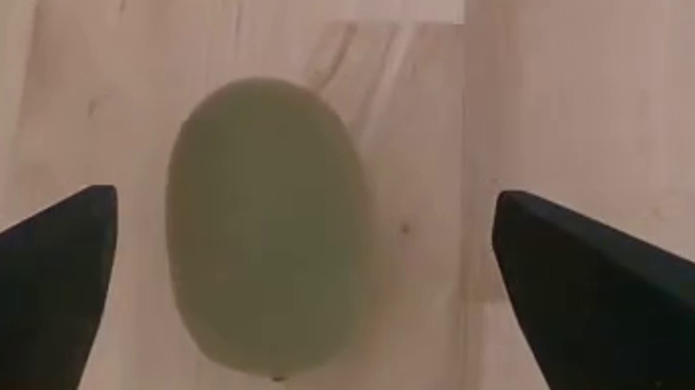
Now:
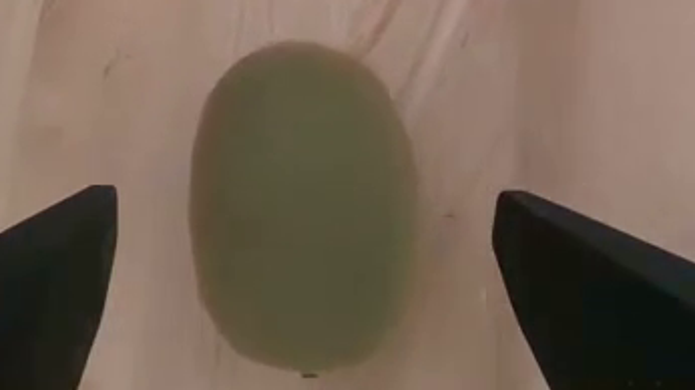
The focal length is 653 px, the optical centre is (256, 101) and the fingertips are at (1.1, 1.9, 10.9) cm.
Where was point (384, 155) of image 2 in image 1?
[337, 177]
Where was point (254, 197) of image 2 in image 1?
[220, 217]
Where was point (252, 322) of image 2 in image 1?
[227, 329]
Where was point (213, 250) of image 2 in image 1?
[186, 264]
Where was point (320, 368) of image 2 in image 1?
[290, 371]
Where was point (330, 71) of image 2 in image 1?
[291, 105]
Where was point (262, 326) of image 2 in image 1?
[237, 333]
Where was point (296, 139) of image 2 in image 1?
[256, 164]
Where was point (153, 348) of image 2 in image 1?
[137, 360]
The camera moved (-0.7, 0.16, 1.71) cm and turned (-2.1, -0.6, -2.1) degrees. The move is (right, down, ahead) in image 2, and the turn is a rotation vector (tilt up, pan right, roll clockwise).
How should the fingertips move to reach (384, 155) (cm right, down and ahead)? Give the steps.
Same point in image 1: (337, 177)
Lens distortion: small
Without the rotation = (337, 177) rotated by (2.1, 0.6, 2.1) degrees = (341, 156)
Shift in x = 341 - 384 = -43 px
Pixels from centre = 341 - 256 = 85 px
Depth = (focal length * move right - pixels from centre * move ahead) / shift = (653 * (-0.7) - 85 * 1.71) / (-43) = (-457.1 - 145.35) / (-43) = -602.45 / (-43) = 14.0 cm
Right of the camera = (x - centre x) * depth / focal length = (384 - 256) * 14.0 / 653 = 2.7 cm
Down from the camera = (y - centre y) * depth / focal length = (155 - 101) * 14.0 / 653 = 1.2 cm
From the fingertips = (right, down, depth) - fingertips = (2.7, 1.2, 14.0) - (1.1, 1.9, 10.9) = (1.6, -0.7, 3.1) cm
Is that point where the fingertips would close? no
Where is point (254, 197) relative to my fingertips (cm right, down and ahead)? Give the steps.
Same point in image 1: (220, 217)
Lens distortion: small
Without the rotation = (220, 217) rotated by (2.1, 0.6, 2.1) degrees = (223, 191)
Shift in x = 223 - 254 = -31 px
Pixels from centre = 223 - 256 = -33 px
Depth = (focal length * move right - pixels from centre * move ahead) / shift = (653 * (-0.7) - (-33) * 1.71) / (-31) = (-457.1 - (-56.43)) / (-31) = -400.67 / (-31) = 12.9 cm
Right of the camera = (x - centre x) * depth / focal length = (254 - 256) * 12.9 / 653 = 0.0 cm
Down from the camera = (y - centre y) * depth / focal length = (197 - 101) * 12.9 / 653 = 1.9 cm
From the fingertips = (right, down, depth) - fingertips = (0.0, 1.9, 12.9) - (1.1, 1.9, 10.9) = (-1.1, 0.0, 2.0) cm
Is that point where the fingertips would close? no
